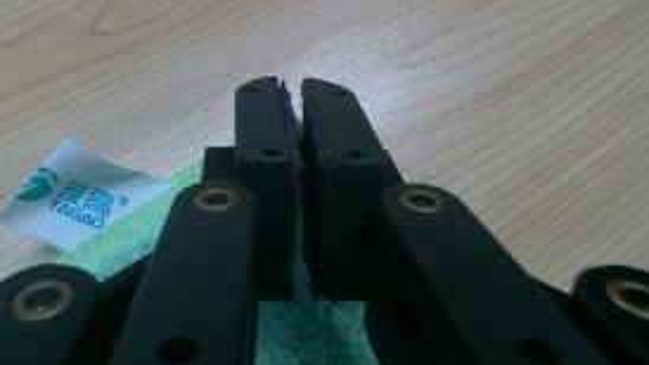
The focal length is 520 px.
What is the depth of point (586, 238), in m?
0.127
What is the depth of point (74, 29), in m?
0.130
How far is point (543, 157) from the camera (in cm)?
13.4
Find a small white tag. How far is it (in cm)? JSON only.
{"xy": [79, 193], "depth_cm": 9.5}
